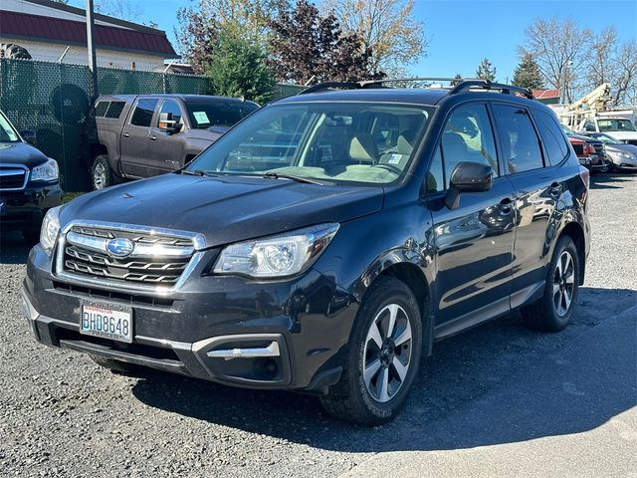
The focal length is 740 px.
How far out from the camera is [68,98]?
1416 cm

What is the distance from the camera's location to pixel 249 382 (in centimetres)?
356

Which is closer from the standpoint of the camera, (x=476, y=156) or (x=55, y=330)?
(x=55, y=330)

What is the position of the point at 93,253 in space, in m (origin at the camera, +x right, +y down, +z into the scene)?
(-1.15, 0.07, 3.81)

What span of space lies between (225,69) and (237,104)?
545cm

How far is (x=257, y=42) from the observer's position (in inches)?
838

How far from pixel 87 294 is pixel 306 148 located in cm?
182

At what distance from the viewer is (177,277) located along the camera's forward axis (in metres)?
3.58

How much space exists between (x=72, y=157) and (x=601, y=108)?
93.3 feet

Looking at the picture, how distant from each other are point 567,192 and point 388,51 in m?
41.2

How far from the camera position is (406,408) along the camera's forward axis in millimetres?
4402

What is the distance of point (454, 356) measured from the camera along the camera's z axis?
548cm

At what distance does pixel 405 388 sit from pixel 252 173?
1666 millimetres

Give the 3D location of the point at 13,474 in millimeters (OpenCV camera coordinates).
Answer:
(-1393, 1075, 3402)

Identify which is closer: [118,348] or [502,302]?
[118,348]

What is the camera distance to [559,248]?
6086 millimetres

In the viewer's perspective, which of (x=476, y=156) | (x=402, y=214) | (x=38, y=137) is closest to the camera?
(x=402, y=214)

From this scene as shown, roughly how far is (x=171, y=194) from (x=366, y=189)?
110 cm

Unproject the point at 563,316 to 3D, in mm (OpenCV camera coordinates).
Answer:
(2067, 650, 6277)

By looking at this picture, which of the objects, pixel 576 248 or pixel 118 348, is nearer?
pixel 118 348

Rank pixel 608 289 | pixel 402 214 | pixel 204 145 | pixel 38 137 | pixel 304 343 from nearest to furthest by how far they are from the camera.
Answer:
1. pixel 304 343
2. pixel 402 214
3. pixel 608 289
4. pixel 204 145
5. pixel 38 137

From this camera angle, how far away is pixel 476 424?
422cm

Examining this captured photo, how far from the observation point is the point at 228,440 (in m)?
3.83
